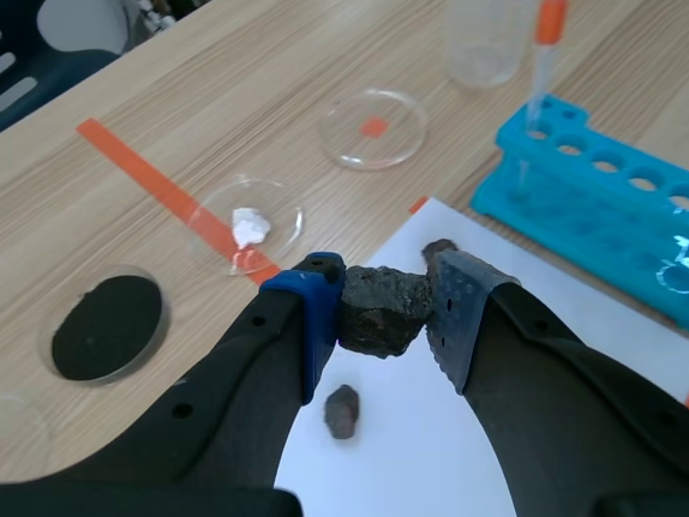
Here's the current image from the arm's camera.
(1) Which is at less depth: the dark mineral chunk seen at 376,314 or point 185,186? Tell me briefly.
Solution: Going with the dark mineral chunk seen at 376,314.
(2) Distance between point 575,66 and the dark mineral chunk seen at 376,314 please
Round it. Answer in a sentence.
Solution: I get 39 cm.
(3) Can you tell how far point 131,180 is from the camera? Round it. Answer in a sentence.
Solution: The camera is 40 cm from point 131,180.
(4) Depth-wise, which is further back, point 575,66 or point 63,377? Answer in a sentence.
Solution: Point 575,66 is further.
